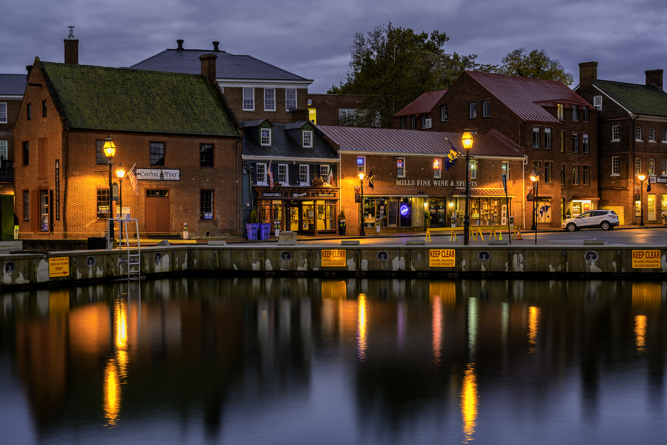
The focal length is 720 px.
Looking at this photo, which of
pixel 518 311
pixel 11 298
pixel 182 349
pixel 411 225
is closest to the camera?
pixel 182 349

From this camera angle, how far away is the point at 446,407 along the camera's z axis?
9359 millimetres

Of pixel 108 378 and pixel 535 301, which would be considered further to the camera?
pixel 535 301

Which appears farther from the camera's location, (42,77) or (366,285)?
(42,77)

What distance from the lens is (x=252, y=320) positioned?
16906 mm

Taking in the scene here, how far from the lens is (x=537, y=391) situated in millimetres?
10133

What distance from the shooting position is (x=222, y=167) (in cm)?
4531

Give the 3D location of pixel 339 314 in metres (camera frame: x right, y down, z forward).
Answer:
(0.16, 2.27, 17.81)

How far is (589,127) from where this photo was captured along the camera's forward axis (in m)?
67.9

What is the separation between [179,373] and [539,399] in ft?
18.1

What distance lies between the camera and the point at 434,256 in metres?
27.8

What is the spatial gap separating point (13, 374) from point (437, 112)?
61316mm

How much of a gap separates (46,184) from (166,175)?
6.81 m

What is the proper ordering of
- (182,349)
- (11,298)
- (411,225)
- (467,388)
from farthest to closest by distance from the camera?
(411,225)
(11,298)
(182,349)
(467,388)

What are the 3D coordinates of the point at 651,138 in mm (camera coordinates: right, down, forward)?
(30863, -8152, 69625)

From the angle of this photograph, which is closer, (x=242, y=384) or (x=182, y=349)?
(x=242, y=384)

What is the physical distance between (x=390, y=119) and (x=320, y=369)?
69.5 metres

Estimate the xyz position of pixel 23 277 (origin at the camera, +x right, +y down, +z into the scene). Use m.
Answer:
(-10.27, 1.81, 23.80)

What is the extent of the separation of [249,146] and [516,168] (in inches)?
1008

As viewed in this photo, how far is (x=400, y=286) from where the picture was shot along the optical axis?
24.3 m

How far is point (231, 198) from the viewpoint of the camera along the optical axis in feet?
149

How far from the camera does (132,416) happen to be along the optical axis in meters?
9.05

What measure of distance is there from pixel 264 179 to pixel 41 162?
45.0 ft
